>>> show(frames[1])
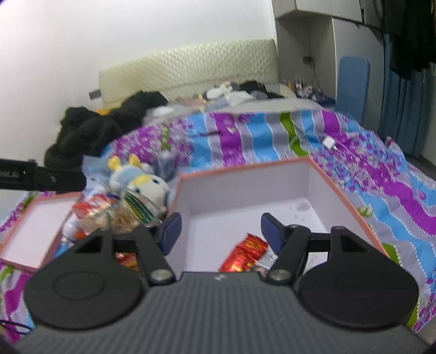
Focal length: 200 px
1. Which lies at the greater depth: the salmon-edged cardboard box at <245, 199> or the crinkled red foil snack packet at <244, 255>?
the salmon-edged cardboard box
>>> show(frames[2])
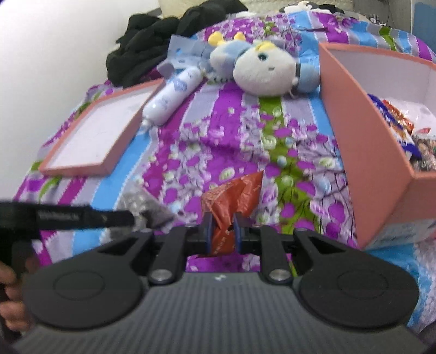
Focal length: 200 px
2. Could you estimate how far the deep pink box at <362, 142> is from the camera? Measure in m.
approx. 0.17 m
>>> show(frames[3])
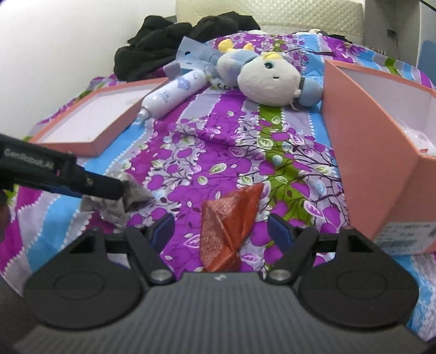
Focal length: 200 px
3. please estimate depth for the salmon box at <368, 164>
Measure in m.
approx. 0.15 m
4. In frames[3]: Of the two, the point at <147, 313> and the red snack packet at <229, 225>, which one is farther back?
the red snack packet at <229, 225>
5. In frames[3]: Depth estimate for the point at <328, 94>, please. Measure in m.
approx. 0.31 m
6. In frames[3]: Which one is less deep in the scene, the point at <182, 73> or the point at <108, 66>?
the point at <182, 73>
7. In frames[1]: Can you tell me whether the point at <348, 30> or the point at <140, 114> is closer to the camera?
the point at <140, 114>
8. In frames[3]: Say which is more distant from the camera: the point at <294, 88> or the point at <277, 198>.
the point at <294, 88>
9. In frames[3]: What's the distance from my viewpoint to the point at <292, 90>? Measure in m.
approx. 0.36 m
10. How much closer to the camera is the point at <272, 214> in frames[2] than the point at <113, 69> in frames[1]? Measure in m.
1.46 m
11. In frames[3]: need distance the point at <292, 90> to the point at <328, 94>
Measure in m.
approx. 0.07 m
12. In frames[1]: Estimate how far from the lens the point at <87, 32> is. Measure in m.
approx. 1.47 m
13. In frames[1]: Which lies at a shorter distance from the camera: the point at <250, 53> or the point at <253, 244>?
the point at <253, 244>
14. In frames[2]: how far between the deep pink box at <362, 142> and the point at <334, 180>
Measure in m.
approx. 0.07 m
